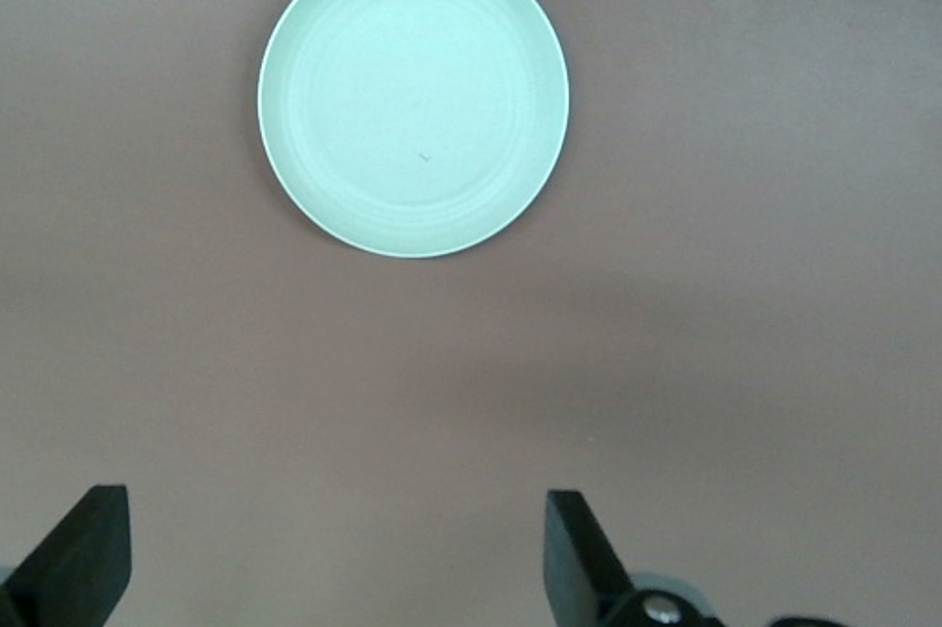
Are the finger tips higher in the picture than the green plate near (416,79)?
No.

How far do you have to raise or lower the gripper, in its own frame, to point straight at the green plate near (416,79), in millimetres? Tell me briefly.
Move 142 mm up.

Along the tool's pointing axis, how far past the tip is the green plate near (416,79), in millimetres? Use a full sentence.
For the fingertips to be even with the green plate near (416,79), the arm must advance 383 mm.

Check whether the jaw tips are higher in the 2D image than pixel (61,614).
Yes.

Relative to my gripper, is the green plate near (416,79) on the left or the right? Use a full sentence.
The lateral correction needed for the green plate near (416,79) is to the right.

